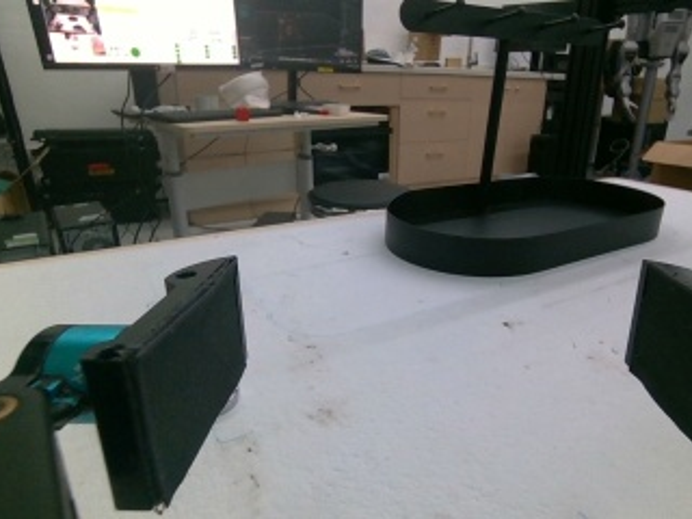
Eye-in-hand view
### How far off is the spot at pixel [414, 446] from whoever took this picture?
0.181m

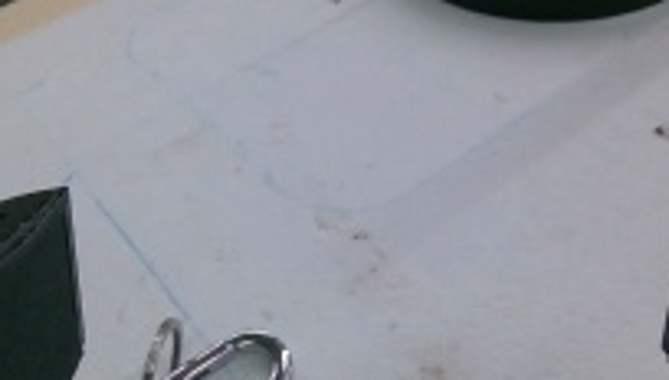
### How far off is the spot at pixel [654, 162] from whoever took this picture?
0.245m

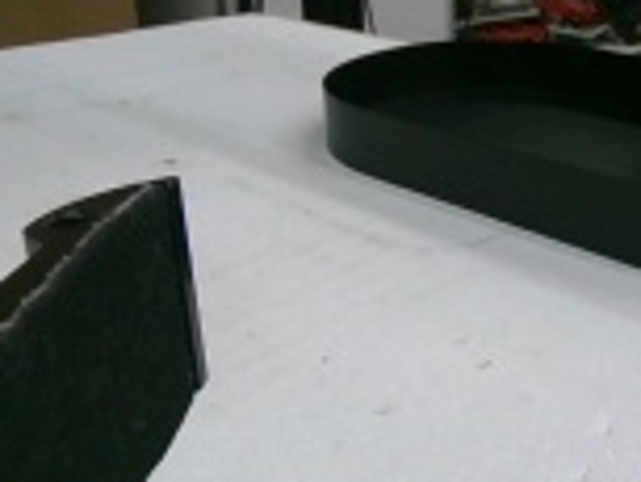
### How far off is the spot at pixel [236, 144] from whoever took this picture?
0.450m

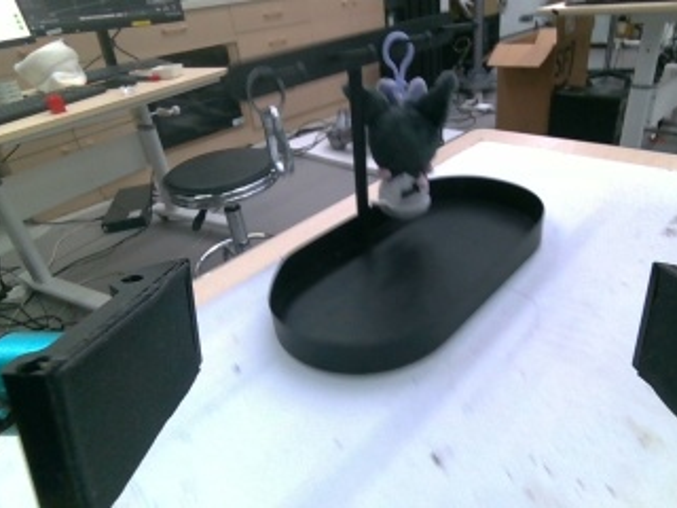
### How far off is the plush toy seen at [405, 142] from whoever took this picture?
0.384m

